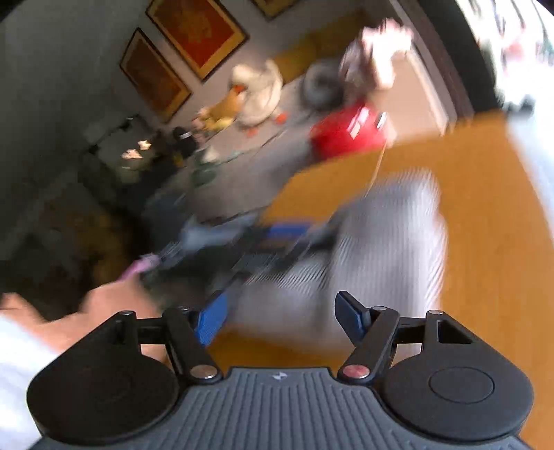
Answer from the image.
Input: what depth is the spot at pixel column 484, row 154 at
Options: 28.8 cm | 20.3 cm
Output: 28.8 cm
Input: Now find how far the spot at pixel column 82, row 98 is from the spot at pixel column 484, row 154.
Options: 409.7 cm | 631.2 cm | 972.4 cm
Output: 409.7 cm
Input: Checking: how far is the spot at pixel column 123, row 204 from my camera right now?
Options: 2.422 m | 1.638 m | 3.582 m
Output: 2.422 m
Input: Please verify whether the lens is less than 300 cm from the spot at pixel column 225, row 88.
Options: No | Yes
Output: Yes
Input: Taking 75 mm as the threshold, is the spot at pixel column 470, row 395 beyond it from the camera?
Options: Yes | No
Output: No
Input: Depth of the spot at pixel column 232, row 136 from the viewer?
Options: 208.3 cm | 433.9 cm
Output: 208.3 cm
